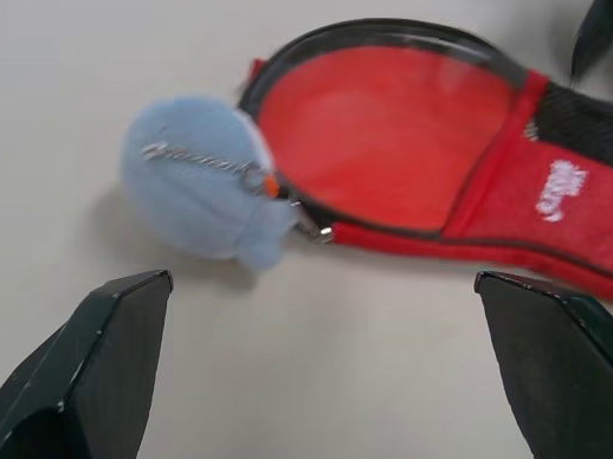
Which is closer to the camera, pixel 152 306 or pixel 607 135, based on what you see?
pixel 152 306

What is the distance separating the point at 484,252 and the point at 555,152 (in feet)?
0.244

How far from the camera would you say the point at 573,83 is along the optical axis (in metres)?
0.314

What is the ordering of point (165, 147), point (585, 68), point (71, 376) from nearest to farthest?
point (71, 376), point (165, 147), point (585, 68)

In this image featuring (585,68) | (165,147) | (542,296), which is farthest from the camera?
(585,68)

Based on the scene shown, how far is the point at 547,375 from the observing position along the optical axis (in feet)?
0.258

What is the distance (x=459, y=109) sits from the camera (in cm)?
29.6

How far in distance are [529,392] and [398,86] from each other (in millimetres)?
256

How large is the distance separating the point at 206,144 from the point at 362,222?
0.278ft

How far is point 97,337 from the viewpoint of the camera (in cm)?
6.5

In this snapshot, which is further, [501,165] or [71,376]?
[501,165]

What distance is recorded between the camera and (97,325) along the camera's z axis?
0.220ft

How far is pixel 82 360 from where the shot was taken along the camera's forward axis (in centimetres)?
6.1

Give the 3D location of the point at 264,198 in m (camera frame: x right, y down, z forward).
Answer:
(-0.019, -0.014, 0.208)

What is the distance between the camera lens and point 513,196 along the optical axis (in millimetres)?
246

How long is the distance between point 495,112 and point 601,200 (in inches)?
3.34

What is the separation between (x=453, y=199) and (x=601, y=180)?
0.240ft

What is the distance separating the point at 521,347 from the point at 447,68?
268mm

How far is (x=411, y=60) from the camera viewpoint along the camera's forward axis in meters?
0.321

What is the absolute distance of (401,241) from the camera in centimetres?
23.3

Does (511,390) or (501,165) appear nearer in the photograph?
(511,390)

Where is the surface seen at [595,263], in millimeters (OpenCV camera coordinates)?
(137, 16, 225)

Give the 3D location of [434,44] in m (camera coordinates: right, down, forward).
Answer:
(0.088, -0.127, 0.328)
